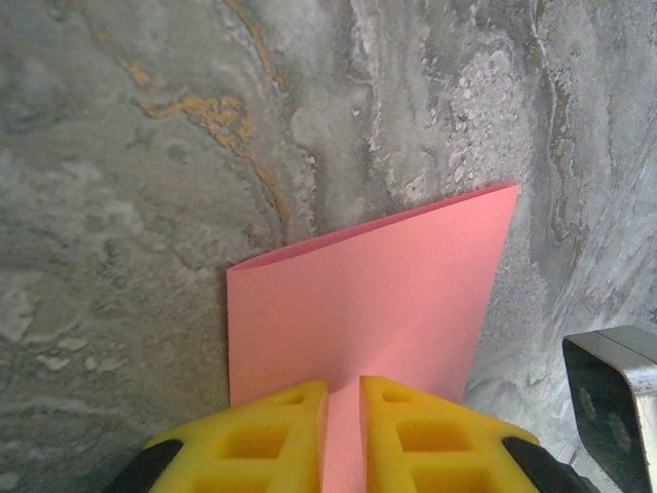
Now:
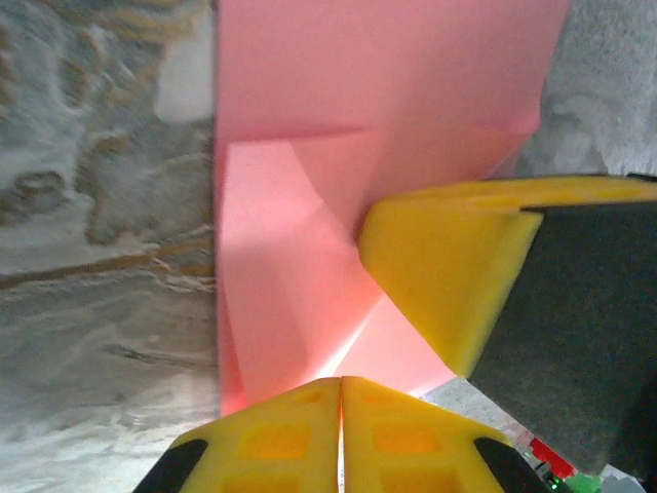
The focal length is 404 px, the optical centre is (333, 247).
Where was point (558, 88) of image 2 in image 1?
[472, 376]
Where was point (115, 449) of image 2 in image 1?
out of view
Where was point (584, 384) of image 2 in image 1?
out of view
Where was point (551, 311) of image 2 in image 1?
out of view
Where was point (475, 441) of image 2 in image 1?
on the gripper
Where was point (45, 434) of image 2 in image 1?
out of view
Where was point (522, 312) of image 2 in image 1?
out of view
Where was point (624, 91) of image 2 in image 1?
[522, 341]
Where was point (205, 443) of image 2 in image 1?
on the gripper
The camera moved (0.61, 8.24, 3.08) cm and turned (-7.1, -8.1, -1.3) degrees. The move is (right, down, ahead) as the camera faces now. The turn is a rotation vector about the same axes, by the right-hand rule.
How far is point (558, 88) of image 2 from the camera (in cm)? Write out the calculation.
In image 1: (472, 376)
Lens distortion: small
Without the rotation = (472, 376) rotated by (7.1, 8.1, 1.3) degrees = (531, 332)
Shift in y = 332 − 88 = 244 px
Pixels from centre = 332 − 247 = 85 px
Depth = (focal length × move down − pixels from centre × move ahead) / shift = (404 × 8.24 − 85 × 3.08) / 244 = (3328.96 − 261.8) / 244 = 3067.16 / 244 = 12.6 cm
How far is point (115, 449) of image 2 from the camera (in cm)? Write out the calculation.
In image 1: out of view, so can't triangulate
Depth ≈ 8.8 cm
